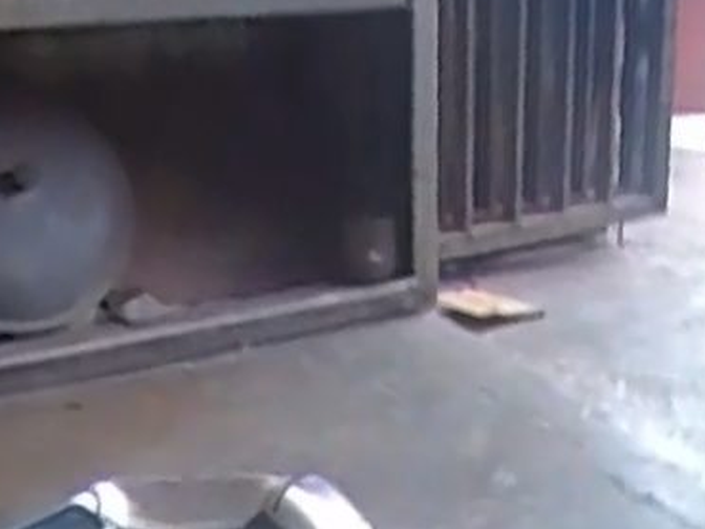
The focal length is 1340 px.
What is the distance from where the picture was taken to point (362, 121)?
143.2 centimetres

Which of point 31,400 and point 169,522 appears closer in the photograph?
point 169,522

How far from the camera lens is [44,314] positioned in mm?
1371

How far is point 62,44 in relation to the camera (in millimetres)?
1567

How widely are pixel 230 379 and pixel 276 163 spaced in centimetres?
29.0

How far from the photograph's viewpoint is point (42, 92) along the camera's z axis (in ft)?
4.615

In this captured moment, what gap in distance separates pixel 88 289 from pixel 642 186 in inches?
40.89

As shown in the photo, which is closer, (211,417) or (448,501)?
(448,501)

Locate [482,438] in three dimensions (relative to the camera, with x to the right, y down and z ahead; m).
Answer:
(0.116, 0.156, 1.193)

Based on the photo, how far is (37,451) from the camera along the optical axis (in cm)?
126.1

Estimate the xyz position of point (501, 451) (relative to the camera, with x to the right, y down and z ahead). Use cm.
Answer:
(13.0, 16.5, 116.9)

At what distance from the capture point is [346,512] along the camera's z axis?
3.072ft

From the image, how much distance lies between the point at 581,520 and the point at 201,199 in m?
0.698

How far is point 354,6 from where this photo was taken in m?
1.326

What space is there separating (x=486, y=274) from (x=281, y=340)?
2.543ft

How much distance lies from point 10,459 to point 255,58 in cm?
49.5

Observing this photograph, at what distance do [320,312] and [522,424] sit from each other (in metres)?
0.278

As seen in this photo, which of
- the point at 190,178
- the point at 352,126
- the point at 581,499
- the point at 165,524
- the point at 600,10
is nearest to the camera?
the point at 165,524

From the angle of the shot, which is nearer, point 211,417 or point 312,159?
point 211,417

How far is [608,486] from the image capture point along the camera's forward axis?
3.780 feet

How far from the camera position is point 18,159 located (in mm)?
1335

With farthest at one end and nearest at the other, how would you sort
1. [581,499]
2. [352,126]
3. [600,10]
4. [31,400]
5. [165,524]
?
[600,10]
[352,126]
[31,400]
[581,499]
[165,524]

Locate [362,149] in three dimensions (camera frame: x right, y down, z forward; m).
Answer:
(0.011, -0.124, 1.460)
